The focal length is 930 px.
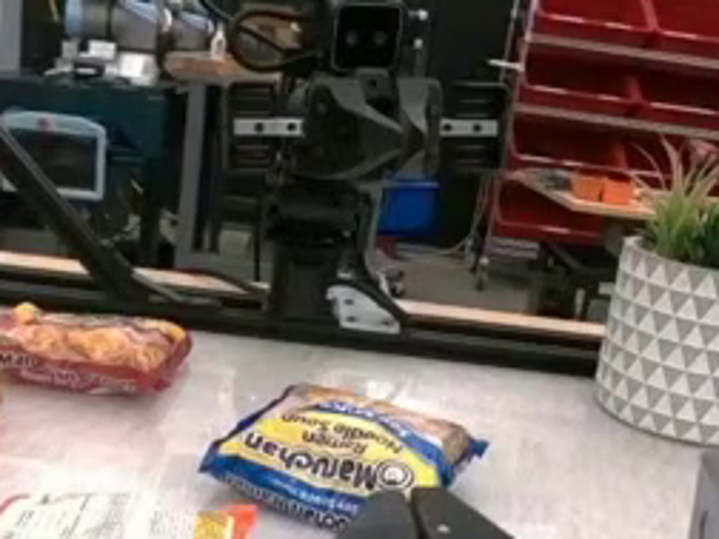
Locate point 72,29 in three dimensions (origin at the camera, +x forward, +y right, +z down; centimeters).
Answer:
(279.5, -85.9, -70.9)

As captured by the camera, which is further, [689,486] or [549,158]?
[549,158]

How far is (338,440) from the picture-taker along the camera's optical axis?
467mm

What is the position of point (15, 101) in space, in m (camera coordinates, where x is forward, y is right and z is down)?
(2.673, -0.994, -0.481)

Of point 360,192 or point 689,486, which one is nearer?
point 689,486

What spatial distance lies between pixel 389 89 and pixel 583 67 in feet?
13.379

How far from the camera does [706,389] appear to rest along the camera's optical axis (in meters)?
0.641

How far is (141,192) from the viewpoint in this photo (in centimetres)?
285.4

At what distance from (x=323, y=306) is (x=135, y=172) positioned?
7.137 ft

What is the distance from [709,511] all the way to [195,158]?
8.471 ft

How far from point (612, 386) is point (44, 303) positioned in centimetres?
44.6

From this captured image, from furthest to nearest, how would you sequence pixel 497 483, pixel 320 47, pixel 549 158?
1. pixel 549 158
2. pixel 320 47
3. pixel 497 483

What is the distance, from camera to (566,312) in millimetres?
3077

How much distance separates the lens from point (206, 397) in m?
0.607

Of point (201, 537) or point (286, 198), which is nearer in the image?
point (201, 537)

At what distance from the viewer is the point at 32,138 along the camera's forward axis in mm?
2616

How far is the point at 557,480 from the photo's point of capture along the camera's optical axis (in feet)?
1.848

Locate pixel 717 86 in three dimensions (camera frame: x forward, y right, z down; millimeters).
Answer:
(4451, 1643, -829)

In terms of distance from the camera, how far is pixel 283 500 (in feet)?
1.454

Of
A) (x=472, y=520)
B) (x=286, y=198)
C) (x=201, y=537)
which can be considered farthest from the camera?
(x=286, y=198)

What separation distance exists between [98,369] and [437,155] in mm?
252

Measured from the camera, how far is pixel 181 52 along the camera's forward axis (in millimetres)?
2914

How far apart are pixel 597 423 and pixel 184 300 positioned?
0.337 metres
